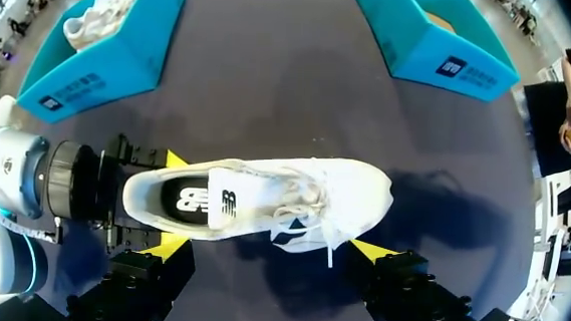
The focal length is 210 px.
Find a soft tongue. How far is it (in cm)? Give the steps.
Location: (241, 197)
Edge pixels: (246, 173), (246, 221)
Apparent span = 221 − 173 = 48 px
True span ≈ 3.9 cm
Depth = focal length × true span ÷ apparent span = 210 × 3.9 ÷ 48 = 17.1 cm
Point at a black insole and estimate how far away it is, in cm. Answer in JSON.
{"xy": [183, 195], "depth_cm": 23.1}
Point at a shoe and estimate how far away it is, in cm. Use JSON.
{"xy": [314, 204], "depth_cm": 18.2}
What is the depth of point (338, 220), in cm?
18.8
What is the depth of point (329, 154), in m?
0.279
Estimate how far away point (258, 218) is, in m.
0.169
